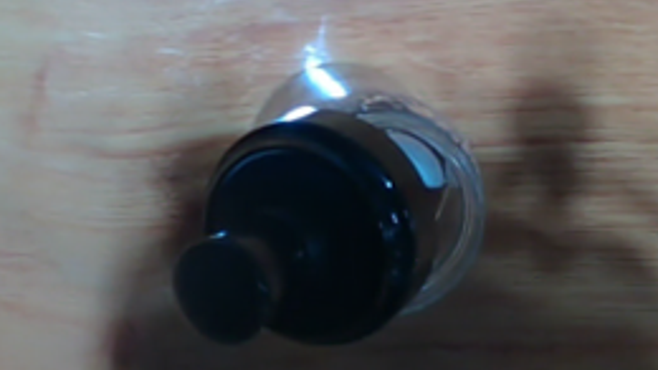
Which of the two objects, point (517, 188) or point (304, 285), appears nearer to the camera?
point (304, 285)

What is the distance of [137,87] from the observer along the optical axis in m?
0.412

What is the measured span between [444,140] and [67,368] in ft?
0.613

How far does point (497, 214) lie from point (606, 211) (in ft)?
0.129

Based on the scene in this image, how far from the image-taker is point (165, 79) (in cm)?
41.2

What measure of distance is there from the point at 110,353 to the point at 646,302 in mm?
203

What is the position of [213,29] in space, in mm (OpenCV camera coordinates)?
(-41, -56, 410)

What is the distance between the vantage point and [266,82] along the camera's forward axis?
1.366ft

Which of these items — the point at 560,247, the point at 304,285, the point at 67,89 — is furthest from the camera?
the point at 560,247

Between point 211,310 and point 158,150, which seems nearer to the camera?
point 211,310

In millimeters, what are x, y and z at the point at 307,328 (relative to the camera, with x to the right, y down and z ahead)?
(-6, 38, 306)

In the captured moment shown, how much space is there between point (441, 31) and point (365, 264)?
14.7 cm

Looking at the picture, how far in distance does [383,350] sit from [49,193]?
140mm

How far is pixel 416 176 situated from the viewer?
30.8 centimetres

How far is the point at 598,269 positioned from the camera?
0.445 metres

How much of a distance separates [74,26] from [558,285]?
204 mm

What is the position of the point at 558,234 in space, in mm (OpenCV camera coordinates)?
(84, 18, 441)

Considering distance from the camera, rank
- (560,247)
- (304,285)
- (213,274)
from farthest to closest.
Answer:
(560,247) > (304,285) > (213,274)

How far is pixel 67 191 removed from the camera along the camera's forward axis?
417 millimetres

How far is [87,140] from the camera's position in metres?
0.414

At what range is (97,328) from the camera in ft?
1.408

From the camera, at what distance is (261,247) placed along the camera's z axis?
0.286 meters

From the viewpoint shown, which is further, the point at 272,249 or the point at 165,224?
the point at 165,224
